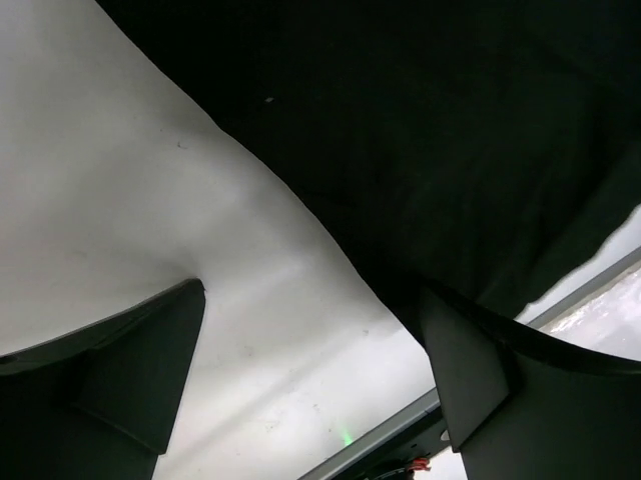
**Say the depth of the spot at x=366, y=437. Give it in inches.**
about 11.9 inches

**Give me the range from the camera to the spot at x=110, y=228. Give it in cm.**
about 12.3 centimeters

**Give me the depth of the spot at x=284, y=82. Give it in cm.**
about 11.6 centimeters

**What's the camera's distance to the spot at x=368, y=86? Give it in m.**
about 0.125 meters

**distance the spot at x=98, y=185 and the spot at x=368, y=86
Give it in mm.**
about 88 millimeters

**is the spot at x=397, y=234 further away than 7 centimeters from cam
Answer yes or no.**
yes

